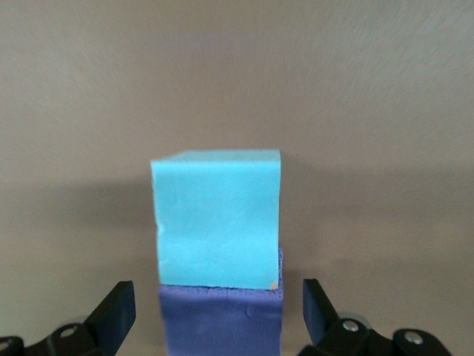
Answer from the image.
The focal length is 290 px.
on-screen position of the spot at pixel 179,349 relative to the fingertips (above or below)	below
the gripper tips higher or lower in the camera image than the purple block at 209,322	higher
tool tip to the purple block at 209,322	3 centimeters
